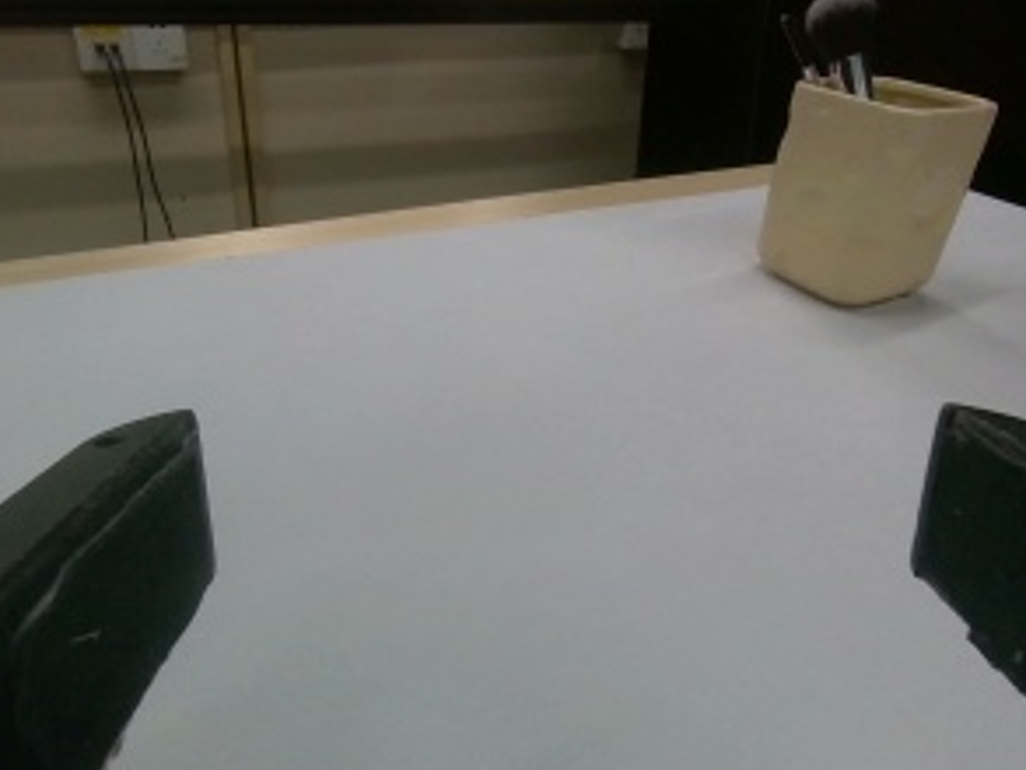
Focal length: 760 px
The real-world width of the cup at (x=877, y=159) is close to 4 inches.
